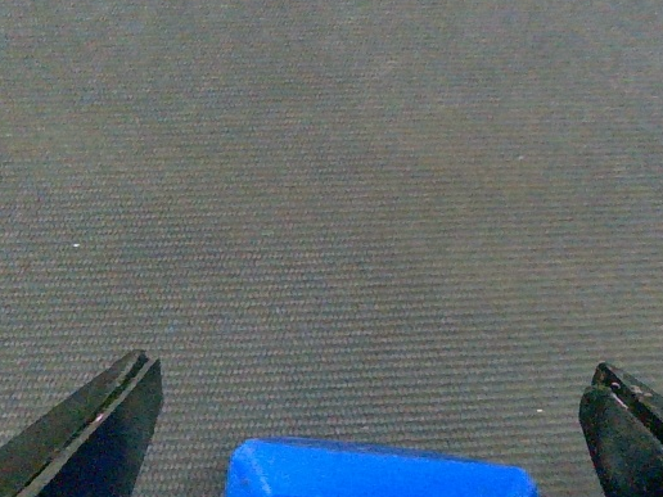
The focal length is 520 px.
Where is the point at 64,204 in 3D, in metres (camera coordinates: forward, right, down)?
(0.164, -0.085, -0.014)

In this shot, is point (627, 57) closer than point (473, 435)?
No

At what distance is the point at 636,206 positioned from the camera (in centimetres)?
16.8

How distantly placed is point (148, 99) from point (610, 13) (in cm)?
18.1

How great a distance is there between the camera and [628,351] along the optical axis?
149 millimetres

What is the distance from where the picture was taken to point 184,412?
0.140 metres

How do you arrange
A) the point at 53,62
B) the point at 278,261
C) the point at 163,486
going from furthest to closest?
the point at 53,62
the point at 278,261
the point at 163,486

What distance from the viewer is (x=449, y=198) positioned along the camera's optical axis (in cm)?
16.8

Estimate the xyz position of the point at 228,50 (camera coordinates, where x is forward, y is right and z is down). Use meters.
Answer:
(0.191, -0.038, -0.074)

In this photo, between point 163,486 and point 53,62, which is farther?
point 53,62

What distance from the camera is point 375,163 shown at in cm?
17.2

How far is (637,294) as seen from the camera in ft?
0.512

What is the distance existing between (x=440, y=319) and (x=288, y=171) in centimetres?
6.8

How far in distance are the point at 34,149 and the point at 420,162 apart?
12.9cm

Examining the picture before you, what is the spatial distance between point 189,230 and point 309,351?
0.175 ft

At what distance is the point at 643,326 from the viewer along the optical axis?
5.99 inches

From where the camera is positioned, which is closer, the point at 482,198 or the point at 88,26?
the point at 482,198

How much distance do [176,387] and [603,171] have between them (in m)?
0.151

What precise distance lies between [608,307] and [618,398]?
0.075 metres

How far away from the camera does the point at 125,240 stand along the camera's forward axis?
0.160m

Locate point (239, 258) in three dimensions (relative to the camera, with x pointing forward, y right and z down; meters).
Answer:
(0.158, -0.028, 0.003)

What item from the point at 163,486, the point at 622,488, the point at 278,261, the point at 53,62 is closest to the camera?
the point at 622,488

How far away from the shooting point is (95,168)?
16.9cm
